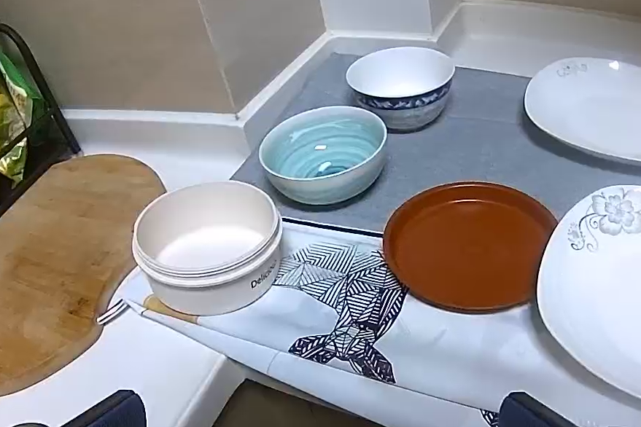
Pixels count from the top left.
1. Let's figure out how wide the teal bowl at (x=322, y=154) is. I need it in cm. Roughly is fine. Answer in a sentence.
The width across the teal bowl at (x=322, y=154) works out to 12 cm.
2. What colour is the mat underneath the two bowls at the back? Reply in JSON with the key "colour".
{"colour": "grey"}
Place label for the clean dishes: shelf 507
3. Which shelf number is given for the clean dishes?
Shelf 507
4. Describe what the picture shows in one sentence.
Bowls, plates and a round container sit on mats and a patterned cloth on a white counter, with a wooden board to the left.
